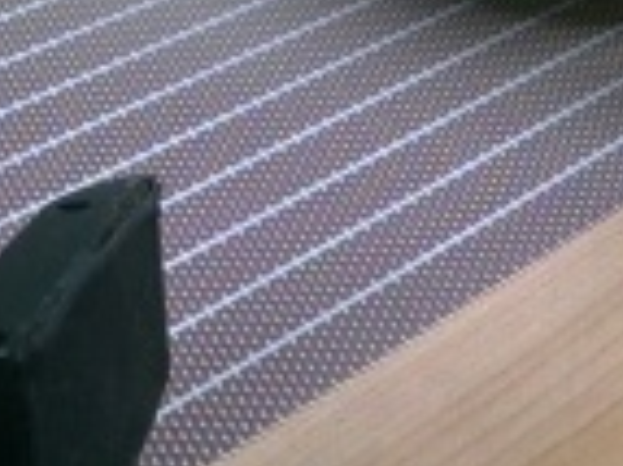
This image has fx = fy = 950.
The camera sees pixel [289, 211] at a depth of 19.1 cm.
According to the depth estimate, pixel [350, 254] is 18.7 cm from the camera.
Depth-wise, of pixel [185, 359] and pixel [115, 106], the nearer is pixel [185, 359].
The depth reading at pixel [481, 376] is 17.4 cm.
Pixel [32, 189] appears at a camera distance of 19.2 cm.
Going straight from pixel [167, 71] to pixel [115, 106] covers 1.4 cm.
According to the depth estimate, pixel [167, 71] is 20.9 cm from the camera.
